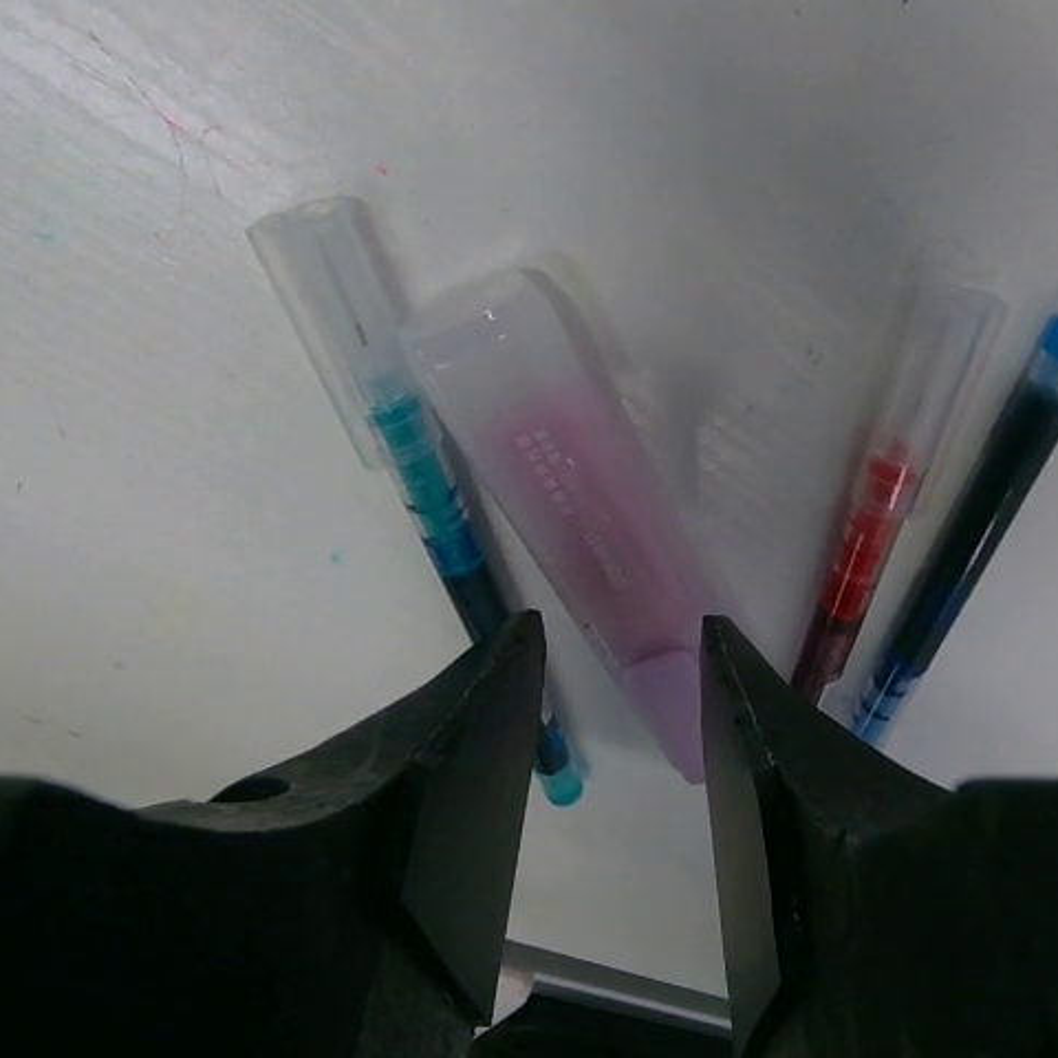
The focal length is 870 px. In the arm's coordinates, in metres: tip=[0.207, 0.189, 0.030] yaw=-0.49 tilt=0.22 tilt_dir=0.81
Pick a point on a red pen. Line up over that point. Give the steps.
Red pen: at (871, 541)
Spot straight below the gripper: (617, 592)
Error right in the image ≈ 0.047 m
Error up in the image ≈ 0.007 m
Image right, in the arm's axes = (cos(yaw), sin(yaw)) = (cos(-0.49), sin(-0.49)) = (0.882, -0.471)
Image up, in the arm's axes = (-sin(yaw), cos(yaw)) = (0.471, 0.882)
Move = error right × image right + error up × image up = 0.047 × (0.882, -0.471) + 0.007 × (0.471, 0.882) = (0.045, -0.016) m
Target = tip + move = (0.207, 0.189) + (0.045, -0.016) = (0.252, 0.173) m
Length of the move = √(0.045² + (-0.016)²) = 0.048 m
Lined up before the move (within 0.02 m)? 0.048 ≥ 0.02, so no
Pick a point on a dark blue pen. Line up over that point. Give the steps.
Dark blue pen: at (975, 519)
Spot straight below the gripper: (617, 592)
Error right in the image ≈ 0.066 m
Error up in the image ≈ 0.010 m
Image right, in the arm's axes = (cos(yaw), sin(yaw)) = (cos(-0.49), sin(-0.49)) = (0.882, -0.471)
Image up, in the arm's axes = (-sin(yaw), cos(yaw)) = (0.471, 0.882)
Move = error right × image right + error up × image up = 0.066 × (0.882, -0.471) + 0.010 × (0.471, 0.882) = (0.063, -0.022) m
Target = tip + move = (0.207, 0.189) + (0.063, -0.022) = (0.270, 0.167) m
Length of the move = √(0.063² + (-0.022)²) = 0.067 m
Lined up before the move (within 0.02 m)? 0.067 ≥ 0.02, so no
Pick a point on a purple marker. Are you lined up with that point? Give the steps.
Purple marker: at (578, 519)
Spot straight below the gripper: (617, 592)
Error right in the image ≈ -0.005 m
Error up in the image ≈ 0.016 m
Image right, in the arm's axes = (cos(yaw), sin(yaw)) = (cos(-0.49), sin(-0.49)) = (0.882, -0.471)
Image up, in the arm's axes = (-sin(yaw), cos(yaw)) = (0.471, 0.882)
Move = error right × image right + error up × image up = -0.005 × (0.882, -0.471) + 0.016 × (0.471, 0.882) = (0.003, 0.016) m
Target = tip + move = (0.207, 0.189) + (0.003, 0.016) = (0.210, 0.205) m
Length of the move = √(0.003² + 0.016²) = 0.016 m
Lined up (within 0.02 m)? 0.016 < 0.02, so yes
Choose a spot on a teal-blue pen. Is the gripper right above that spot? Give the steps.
Teal-blue pen: at (446, 552)
Spot straight below the gripper: (617, 592)
Error right in the image ≈ -0.030 m
Error up in the image ≈ 0.009 m
Image right, in the arm's axes = (cos(yaw), sin(yaw)) = (cos(-0.49), sin(-0.49)) = (0.882, -0.471)
Image up, in the arm's axes = (-sin(yaw), cos(yaw)) = (0.471, 0.882)
Move = error right × image right + error up × image up = -0.030 × (0.882, -0.471) + 0.009 × (0.471, 0.882) = (-0.022, 0.022) m
Target = tip + move = (0.207, 0.189) + (-0.022, 0.022) = (0.185, 0.211) m
Length of the move = √((-0.022)² + 0.022²) = 0.031 m
Lined up (within 0.02 m)? 0.031 ≥ 0.02, so no
